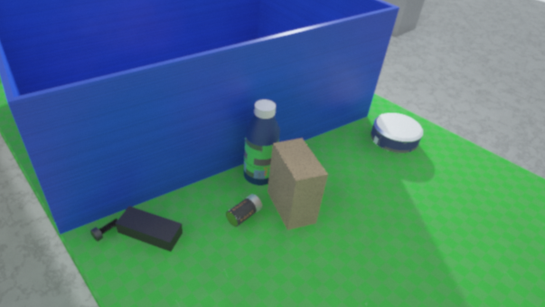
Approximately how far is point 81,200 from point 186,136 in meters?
0.169

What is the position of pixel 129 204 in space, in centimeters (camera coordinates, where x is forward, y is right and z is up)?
(57.2, -21.4, -7.6)

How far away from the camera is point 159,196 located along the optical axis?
0.599 m

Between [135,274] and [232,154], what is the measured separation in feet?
0.797

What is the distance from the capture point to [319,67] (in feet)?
2.121

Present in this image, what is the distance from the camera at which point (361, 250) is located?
562mm

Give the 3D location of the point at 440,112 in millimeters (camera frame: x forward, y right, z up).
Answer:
(2471, 993, 244)

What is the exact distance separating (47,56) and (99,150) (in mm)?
395

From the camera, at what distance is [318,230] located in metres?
0.581

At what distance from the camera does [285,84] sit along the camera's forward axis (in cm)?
62.2

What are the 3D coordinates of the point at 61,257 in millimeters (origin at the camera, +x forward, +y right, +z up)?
(1447, -815, -402)

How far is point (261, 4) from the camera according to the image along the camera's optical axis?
97.5 cm

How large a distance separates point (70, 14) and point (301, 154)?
541 mm

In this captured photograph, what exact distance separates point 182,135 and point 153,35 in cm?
40.9

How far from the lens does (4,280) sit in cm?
135.0

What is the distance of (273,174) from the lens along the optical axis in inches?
23.15

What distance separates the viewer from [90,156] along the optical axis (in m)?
0.484
